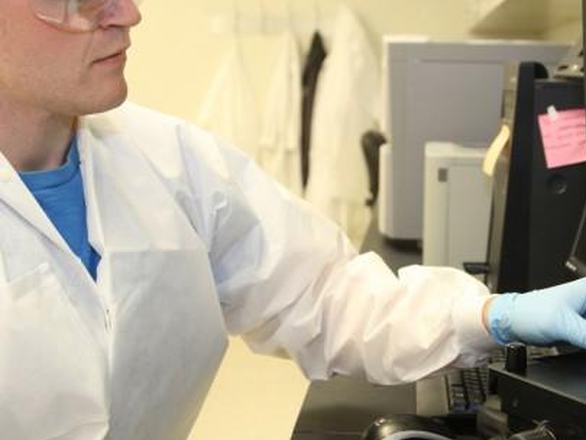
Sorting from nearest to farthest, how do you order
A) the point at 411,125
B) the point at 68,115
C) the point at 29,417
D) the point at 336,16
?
the point at 29,417, the point at 68,115, the point at 411,125, the point at 336,16

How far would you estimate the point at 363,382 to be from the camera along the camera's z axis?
1.36 m

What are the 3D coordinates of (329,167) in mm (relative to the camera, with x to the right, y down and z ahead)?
(155, -226, 4009)

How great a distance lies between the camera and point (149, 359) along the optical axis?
3.89 ft

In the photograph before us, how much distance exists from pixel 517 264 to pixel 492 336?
1.09ft

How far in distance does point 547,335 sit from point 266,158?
321cm

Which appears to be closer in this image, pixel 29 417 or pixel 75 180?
pixel 29 417

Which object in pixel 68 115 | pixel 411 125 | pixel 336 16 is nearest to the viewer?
pixel 68 115

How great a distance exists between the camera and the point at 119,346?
113cm

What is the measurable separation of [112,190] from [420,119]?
124 centimetres

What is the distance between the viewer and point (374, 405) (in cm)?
126

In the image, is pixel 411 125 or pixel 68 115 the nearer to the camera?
pixel 68 115

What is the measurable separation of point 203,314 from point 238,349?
2644mm

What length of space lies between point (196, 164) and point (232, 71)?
9.69 feet

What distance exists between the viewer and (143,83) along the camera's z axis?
14.4 feet

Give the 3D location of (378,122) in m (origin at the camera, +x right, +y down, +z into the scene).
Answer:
(0.37, -0.42, 4.01)

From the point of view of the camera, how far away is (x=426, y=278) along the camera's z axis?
1.28m

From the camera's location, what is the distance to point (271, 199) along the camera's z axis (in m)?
1.38

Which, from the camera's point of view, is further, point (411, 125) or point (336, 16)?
point (336, 16)

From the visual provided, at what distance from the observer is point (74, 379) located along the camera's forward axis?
3.49ft

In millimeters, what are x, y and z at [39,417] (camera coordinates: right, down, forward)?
(-273, 213, 1052)

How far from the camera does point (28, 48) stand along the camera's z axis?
3.78 ft

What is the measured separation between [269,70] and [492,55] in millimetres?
2124
